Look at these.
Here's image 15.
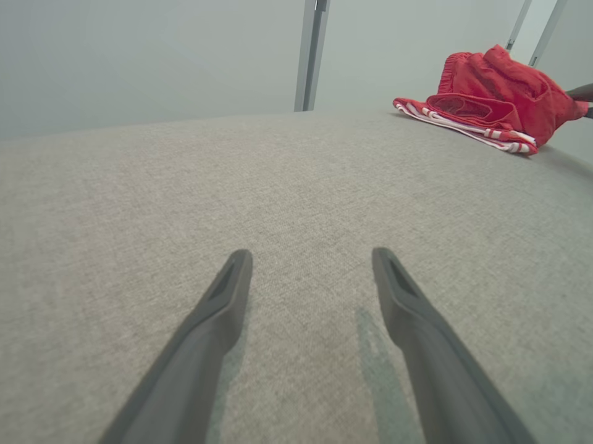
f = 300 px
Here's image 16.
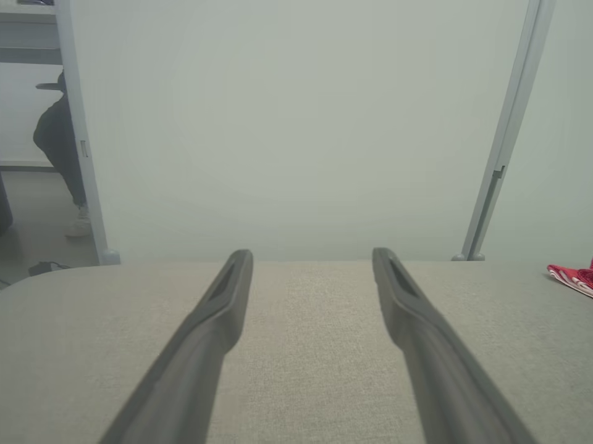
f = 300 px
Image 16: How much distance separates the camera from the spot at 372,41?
About 647 millimeters.
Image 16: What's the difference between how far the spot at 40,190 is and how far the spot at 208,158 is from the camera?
Just about 1393 millimeters.
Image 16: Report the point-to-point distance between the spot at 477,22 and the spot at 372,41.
That's roughly 247 millimeters.
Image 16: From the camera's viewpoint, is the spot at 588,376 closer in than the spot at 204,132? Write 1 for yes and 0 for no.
1
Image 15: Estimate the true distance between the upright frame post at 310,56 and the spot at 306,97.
They're about 87 millimeters apart.
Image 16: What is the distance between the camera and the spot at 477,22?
651 millimeters, roughly.
